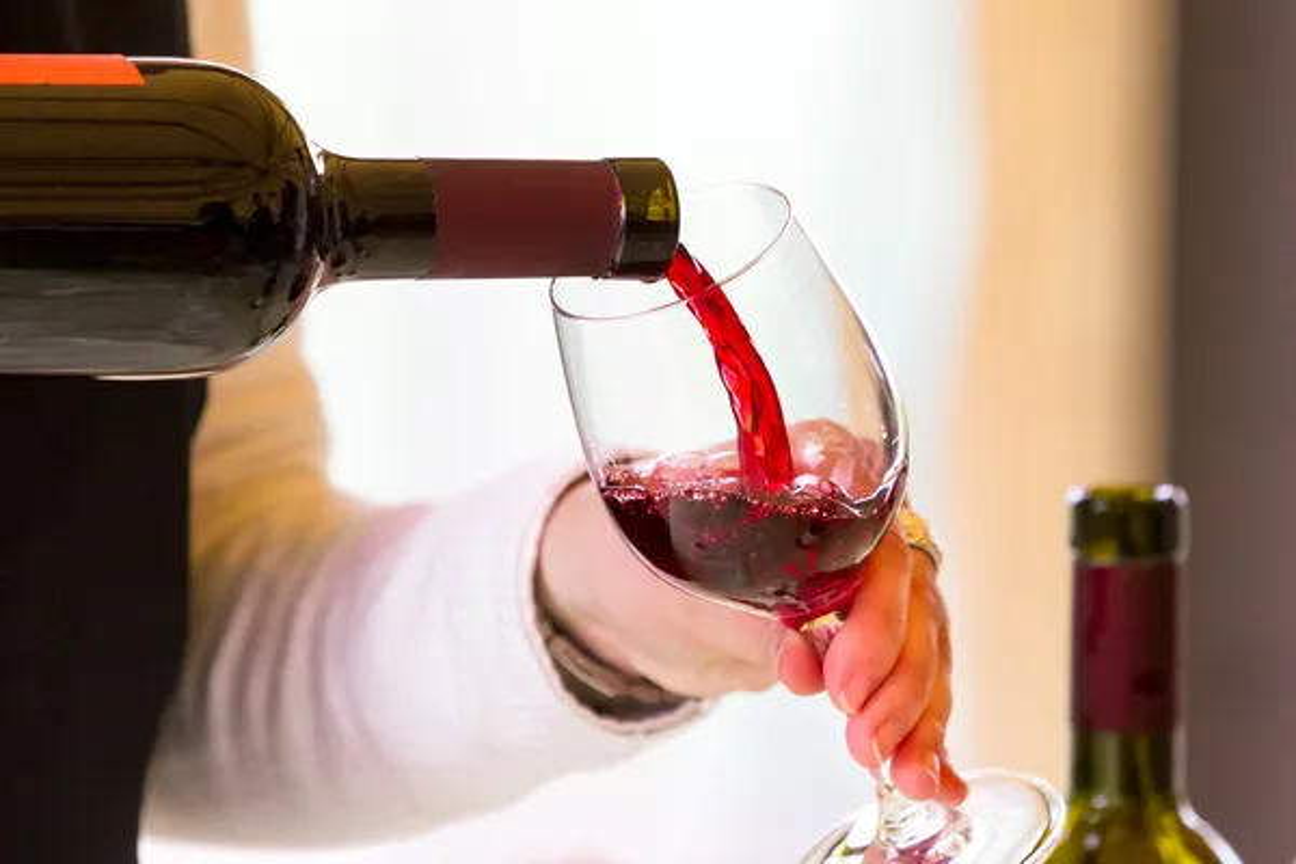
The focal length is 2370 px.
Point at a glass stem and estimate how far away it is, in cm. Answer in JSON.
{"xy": [891, 800], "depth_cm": 65.2}
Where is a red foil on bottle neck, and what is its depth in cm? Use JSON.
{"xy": [525, 219], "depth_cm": 52.5}
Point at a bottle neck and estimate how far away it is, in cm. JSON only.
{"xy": [500, 219], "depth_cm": 52.5}
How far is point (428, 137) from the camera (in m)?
0.896
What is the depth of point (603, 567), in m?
0.767
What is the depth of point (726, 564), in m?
0.595
